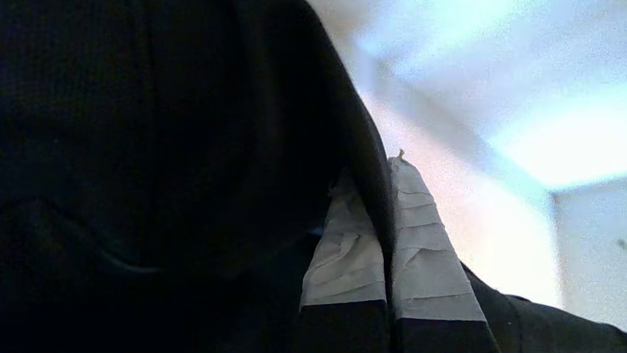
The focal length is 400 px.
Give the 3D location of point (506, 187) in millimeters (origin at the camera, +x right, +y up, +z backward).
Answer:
(299, -16, -593)

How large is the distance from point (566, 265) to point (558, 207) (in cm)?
10.4

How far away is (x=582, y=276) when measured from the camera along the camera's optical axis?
0.620m

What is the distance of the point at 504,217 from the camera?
56.7 centimetres

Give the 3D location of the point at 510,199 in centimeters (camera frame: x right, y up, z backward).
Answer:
(30.6, -3.5, -59.2)

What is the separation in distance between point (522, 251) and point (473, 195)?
0.137 m

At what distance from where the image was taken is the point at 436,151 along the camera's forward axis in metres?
0.504

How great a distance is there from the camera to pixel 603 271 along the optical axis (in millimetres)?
602

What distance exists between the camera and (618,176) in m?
0.615

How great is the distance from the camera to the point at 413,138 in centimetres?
48.1

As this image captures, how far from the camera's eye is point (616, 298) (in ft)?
1.892

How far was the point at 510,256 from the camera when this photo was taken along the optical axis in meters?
0.547

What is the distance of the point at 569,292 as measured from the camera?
2.037 feet

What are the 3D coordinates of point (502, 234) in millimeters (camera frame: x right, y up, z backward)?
(274, -84, -552)

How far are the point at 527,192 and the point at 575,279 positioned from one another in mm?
167
